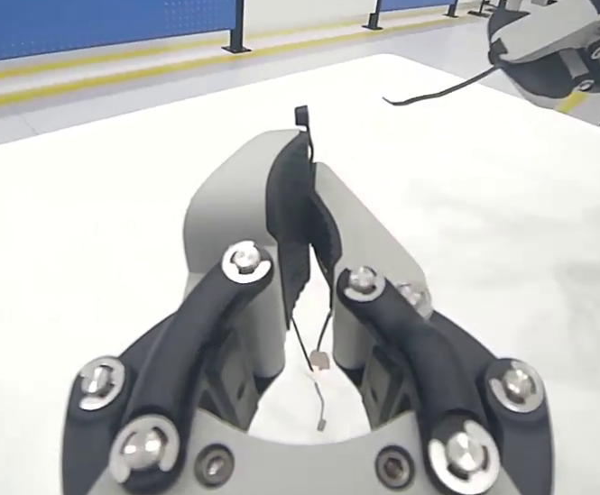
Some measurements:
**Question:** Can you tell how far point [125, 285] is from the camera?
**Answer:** approx. 28.7 centimeters

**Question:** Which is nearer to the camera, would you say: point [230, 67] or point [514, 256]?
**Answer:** point [514, 256]

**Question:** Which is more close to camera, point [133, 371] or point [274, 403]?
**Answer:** point [133, 371]

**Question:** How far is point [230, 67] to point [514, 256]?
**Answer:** approx. 235.6 centimeters

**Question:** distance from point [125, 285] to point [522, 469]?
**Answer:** approx. 26.3 centimeters

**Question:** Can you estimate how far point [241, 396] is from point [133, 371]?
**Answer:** approx. 2.3 centimeters

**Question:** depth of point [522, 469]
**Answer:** approx. 6.7 centimeters

